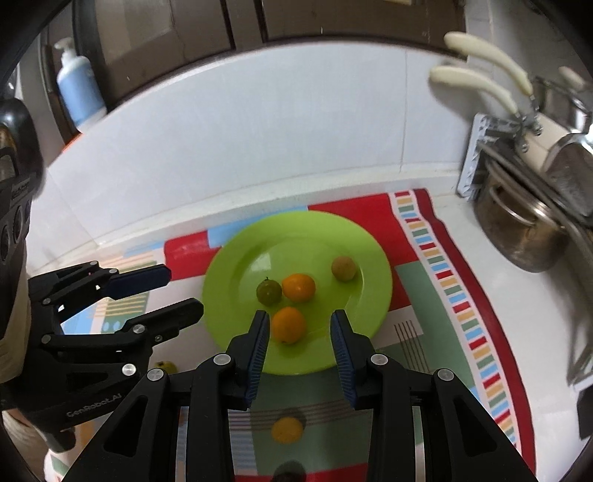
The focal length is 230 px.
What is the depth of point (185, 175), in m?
0.282
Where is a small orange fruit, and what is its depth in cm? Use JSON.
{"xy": [297, 287], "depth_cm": 23.3}
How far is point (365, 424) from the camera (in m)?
0.158
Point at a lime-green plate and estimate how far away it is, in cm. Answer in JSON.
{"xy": [282, 245], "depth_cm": 30.3}
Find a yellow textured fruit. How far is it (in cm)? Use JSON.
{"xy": [287, 431], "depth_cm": 14.7}
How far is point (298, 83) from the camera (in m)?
0.215
